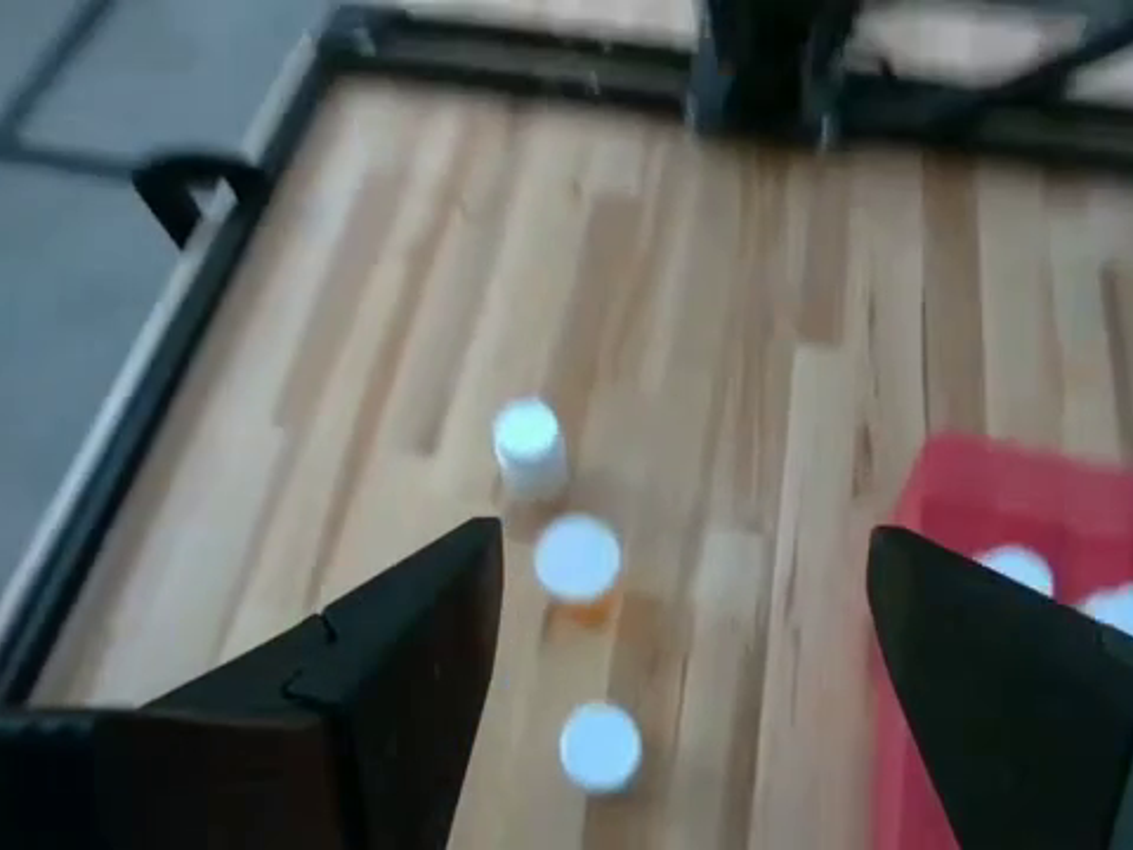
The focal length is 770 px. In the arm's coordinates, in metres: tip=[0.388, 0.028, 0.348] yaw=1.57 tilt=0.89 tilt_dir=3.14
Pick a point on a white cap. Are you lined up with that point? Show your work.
White cap: at (600, 735)
Spot straight below the gripper: (649, 799)
Offset right in the image ≈ -0.024 m
Offset up in the image ≈ 0.021 m
Image right, in the arm's axes = (cos(yaw), sin(yaw)) = (cos(1.57), sin(1.57)) = (0.001, 1.000)
Image up, in the arm's axes = (-sin(yaw), cos(yaw)) = (-1.000, 0.001)
Move = offset right × image right + offset up × image up = -0.024 × (0.001, 1.000) + 0.021 × (-1.000, 0.001) = (-0.021, -0.024) m
New position = tip + move = (0.388, 0.028) + (-0.021, -0.024) = (0.367, 0.004) m
Length of the move = √((-0.021)² + (-0.024)²) = 0.032 m
Lined up (within 0.02 m)? 0.032 ≥ 0.02, so no
